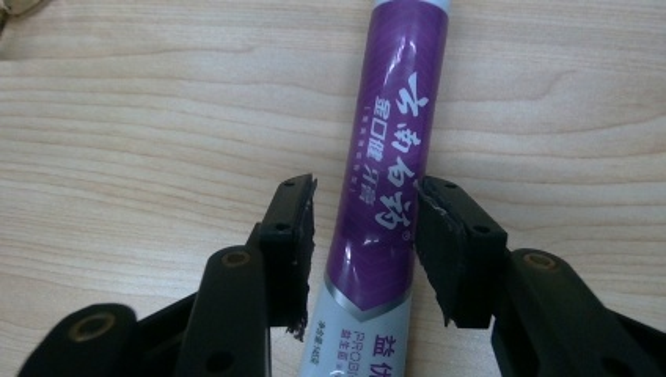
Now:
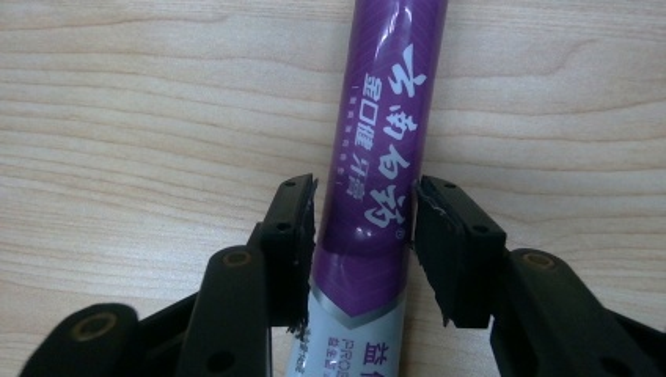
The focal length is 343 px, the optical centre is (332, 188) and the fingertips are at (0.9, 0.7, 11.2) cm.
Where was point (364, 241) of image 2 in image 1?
[374, 241]
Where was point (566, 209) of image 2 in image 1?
[555, 218]
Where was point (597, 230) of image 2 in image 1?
[584, 237]
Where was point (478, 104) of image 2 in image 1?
[474, 124]
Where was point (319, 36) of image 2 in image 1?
[335, 65]
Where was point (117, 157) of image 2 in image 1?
[151, 169]
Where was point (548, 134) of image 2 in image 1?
[538, 151]
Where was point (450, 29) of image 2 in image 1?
[449, 59]
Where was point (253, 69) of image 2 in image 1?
[276, 93]
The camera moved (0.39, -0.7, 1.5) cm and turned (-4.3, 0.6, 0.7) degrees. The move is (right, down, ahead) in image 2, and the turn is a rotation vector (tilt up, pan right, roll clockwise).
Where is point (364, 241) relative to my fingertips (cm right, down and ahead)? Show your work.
Match in image 1: (374, 241)
Lens distortion: small
With the camera's turn undone = (374, 241) rotated by (4.3, -0.6, -0.7) degrees = (370, 214)
Parallax in y = 214 - 241 = -27 px
Pixels from centre = 214 - 188 = 26 px
Depth = (focal length * move down - pixels from centre * move ahead) / parallax = (343 * (-0.7) - 26 * 1.5) / (-27) = (-240.1 - 39) / (-27) = -279.1 / (-27) = 10.3 cm
Right of the camera = (x - centre x) * depth / focal length = (364 - 332) * 10.3 / 343 = 1.0 cm
Down from the camera = (y - centre y) * depth / focal length = (241 - 188) * 10.3 / 343 = 1.6 cm
From the fingertips = (right, down, depth) - fingertips = (1.0, 1.6, 10.3) - (0.9, 0.7, 11.2) = (0.1, 0.9, -0.9) cm
Between the fingers? yes
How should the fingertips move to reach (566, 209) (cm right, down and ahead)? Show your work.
Match in image 1: (555, 218)
Lens distortion: small
With the camera's turn undone = (555, 218) rotated by (4.3, -0.6, -0.7) degrees = (549, 189)
Parallax in y = 189 - 209 = -20 px
Pixels from centre = 189 - 188 = 1 px
Depth = (focal length * move down - pixels from centre * move ahead) / parallax = (343 * (-0.7) - 1 * 1.5) / (-20) = (-240.1 - 1.5) / (-20) = -241.6 / (-20) = 12.1 cm
Right of the camera = (x - centre x) * depth / focal length = (566 - 332) * 12.1 / 343 = 8.3 cm
Down from the camera = (y - centre y) * depth / focal length = (209 - 188) * 12.1 / 343 = 0.7 cm
From the fingertips = (right, down, depth) - fingertips = (8.3, 0.7, 12.1) - (0.9, 0.7, 11.2) = (7.4, 0.0, 0.9) cm
Between the fingers? no
